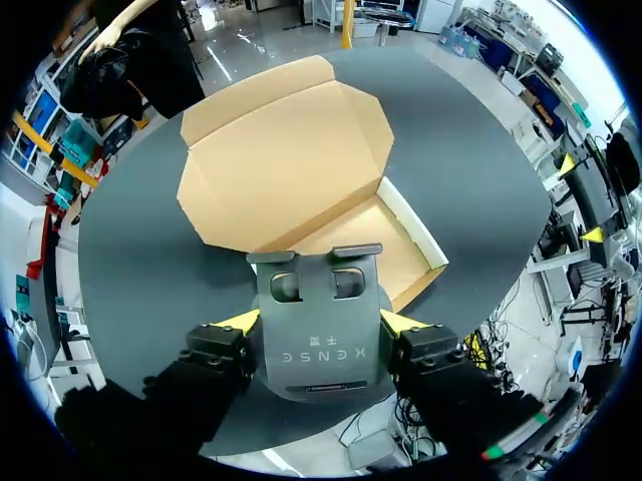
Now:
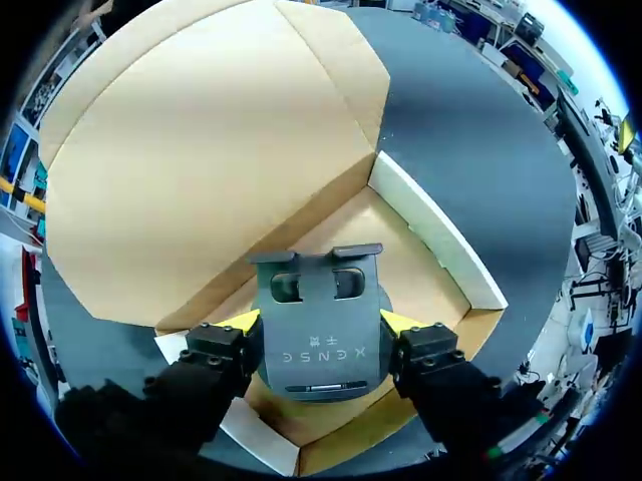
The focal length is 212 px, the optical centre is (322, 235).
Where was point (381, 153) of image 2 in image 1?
[385, 178]
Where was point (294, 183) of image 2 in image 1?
[343, 187]
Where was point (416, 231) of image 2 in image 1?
[399, 220]
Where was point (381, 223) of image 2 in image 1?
[381, 214]
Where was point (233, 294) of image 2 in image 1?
[298, 241]
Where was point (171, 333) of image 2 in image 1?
hidden
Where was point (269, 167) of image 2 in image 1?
[333, 179]
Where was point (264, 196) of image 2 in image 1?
[329, 191]
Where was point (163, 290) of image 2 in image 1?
[268, 228]
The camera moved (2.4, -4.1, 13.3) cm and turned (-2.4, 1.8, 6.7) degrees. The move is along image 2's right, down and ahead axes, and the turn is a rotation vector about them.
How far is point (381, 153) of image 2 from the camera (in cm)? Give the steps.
Same point in image 1: (385, 178)
Lens distortion: too large to triangulate
Depth ≈ 12.3 cm
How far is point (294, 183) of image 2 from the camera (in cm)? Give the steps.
Same point in image 1: (343, 187)
Lens distortion: small
Without the rotation = (343, 187) rotated by (2.4, -1.8, -6.7) degrees = (330, 176)
Parallax in x = 330 - 294 = 36 px
Pixels from centre = 330 - 322 = 8 px
Depth = (focal length * move right - pixels from centre * move ahead) / parallax = (212 * 2.4 - 8 * 13.3) / 36 = (508.8 - 106.4) / 36 = 402.4 / 36 = 11.2 cm
